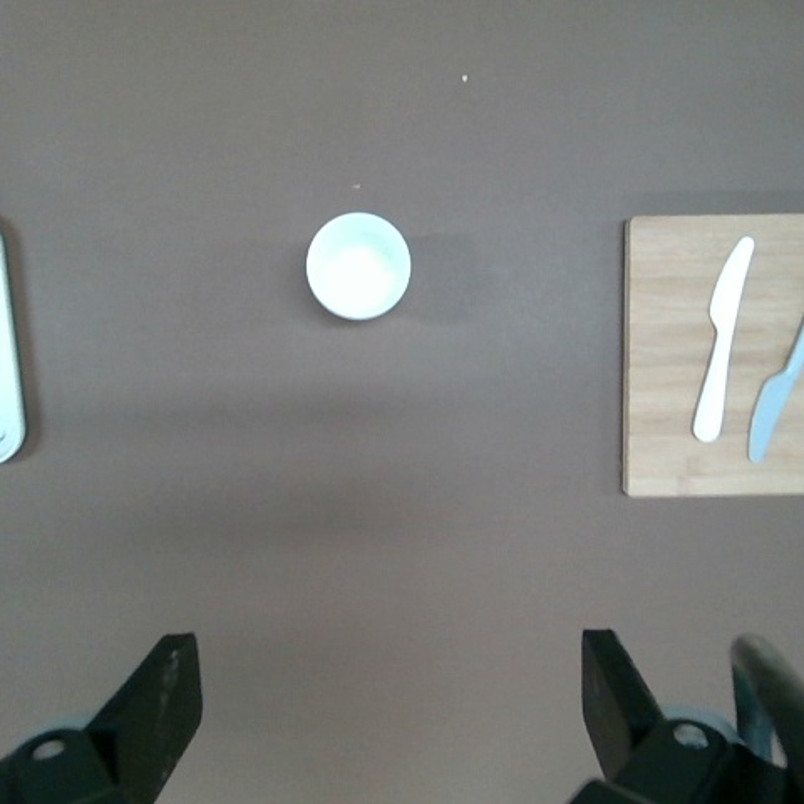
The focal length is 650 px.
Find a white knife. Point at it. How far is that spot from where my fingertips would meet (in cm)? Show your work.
Where the fingertips would meet: at (390, 640), depth ≈ 16.4 cm
White knife: at (732, 277), depth ≈ 53.8 cm
Forward = object depth - fingertip depth = 53.8 - 16.4 = 37.4 cm
Right of the fingertips ≈ 26.1 cm
Down from the fingertips ≈ -16.6 cm
Distance = sqrt(forward^2 + right^2 + down^2) = sqrt(37.4^2 + 26.1^2 + (-16.6)^2) = 48.5 cm
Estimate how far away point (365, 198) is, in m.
0.547
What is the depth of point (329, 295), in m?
0.508
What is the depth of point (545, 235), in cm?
54.9
